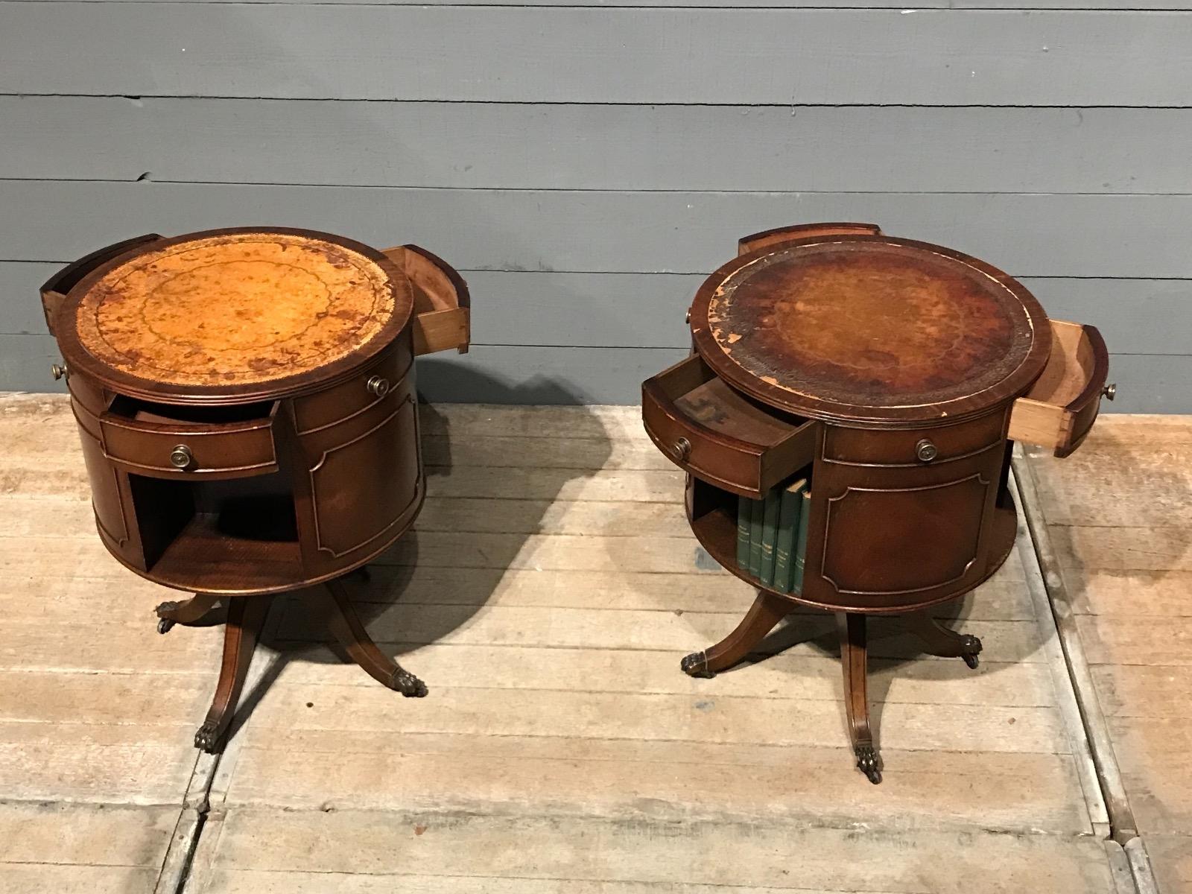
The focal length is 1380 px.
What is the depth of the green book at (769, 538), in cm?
262.5
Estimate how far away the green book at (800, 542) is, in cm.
259.0
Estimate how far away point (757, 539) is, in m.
2.656
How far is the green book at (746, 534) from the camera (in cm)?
268.0
